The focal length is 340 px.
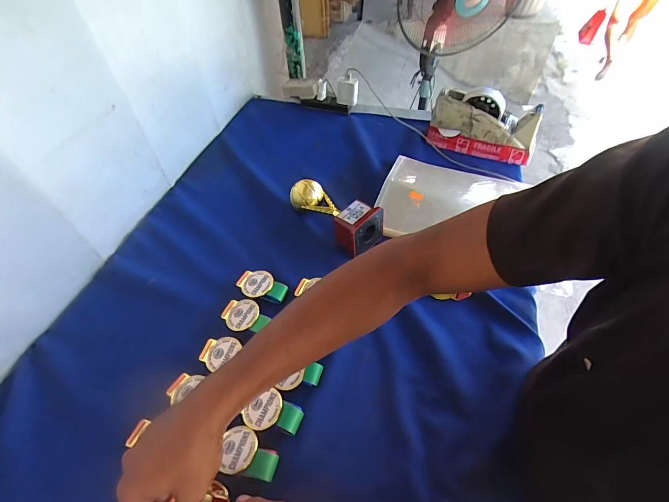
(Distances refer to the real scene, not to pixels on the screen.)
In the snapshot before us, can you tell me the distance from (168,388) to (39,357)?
0.683 feet

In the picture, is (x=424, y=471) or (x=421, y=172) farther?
(x=421, y=172)

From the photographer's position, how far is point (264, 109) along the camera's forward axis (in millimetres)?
844

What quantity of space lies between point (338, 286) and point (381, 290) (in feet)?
0.14

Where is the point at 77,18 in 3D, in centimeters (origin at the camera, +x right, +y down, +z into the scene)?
(-34.4, -31.1, 45.2)

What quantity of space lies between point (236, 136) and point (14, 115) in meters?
0.42

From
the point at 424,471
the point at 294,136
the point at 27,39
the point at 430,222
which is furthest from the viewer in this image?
the point at 294,136

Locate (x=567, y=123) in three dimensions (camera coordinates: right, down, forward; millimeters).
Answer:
(1485, -811, 2154)

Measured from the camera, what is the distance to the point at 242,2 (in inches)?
30.43

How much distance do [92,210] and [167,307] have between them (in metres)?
0.20

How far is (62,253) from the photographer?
0.50m

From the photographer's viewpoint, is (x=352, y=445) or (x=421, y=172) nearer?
(x=352, y=445)

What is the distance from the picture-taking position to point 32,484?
0.38 metres

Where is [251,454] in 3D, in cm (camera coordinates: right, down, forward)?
(-9.3, 22.6, 37.6)

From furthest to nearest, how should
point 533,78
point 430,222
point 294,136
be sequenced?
point 533,78 > point 294,136 > point 430,222

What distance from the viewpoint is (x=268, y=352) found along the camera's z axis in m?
0.30

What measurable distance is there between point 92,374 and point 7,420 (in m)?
0.10

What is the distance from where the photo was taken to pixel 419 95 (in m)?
1.30

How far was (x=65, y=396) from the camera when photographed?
42.6cm

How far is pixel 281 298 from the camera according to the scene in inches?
19.93

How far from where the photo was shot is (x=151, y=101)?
0.60 metres

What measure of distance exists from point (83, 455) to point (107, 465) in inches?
1.23

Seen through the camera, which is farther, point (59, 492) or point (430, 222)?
point (430, 222)
